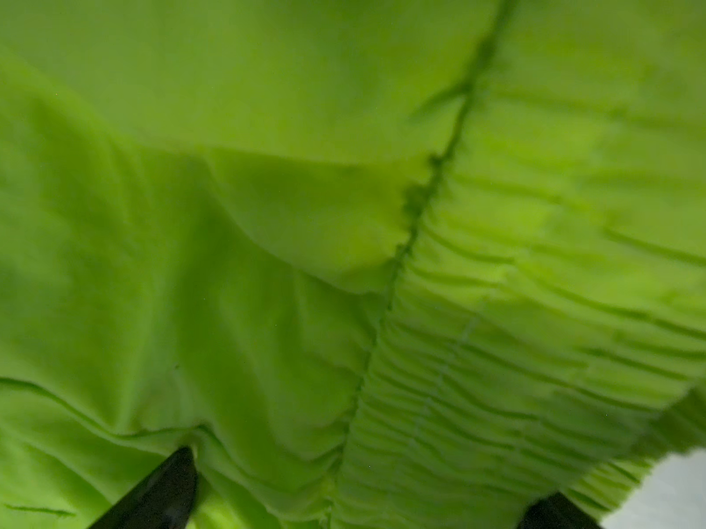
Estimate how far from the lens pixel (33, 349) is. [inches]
3.1
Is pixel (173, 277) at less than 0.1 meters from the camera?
Yes
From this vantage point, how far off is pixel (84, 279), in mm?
78
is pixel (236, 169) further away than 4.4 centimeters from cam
Yes
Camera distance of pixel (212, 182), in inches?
2.8
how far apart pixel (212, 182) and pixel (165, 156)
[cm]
1.3
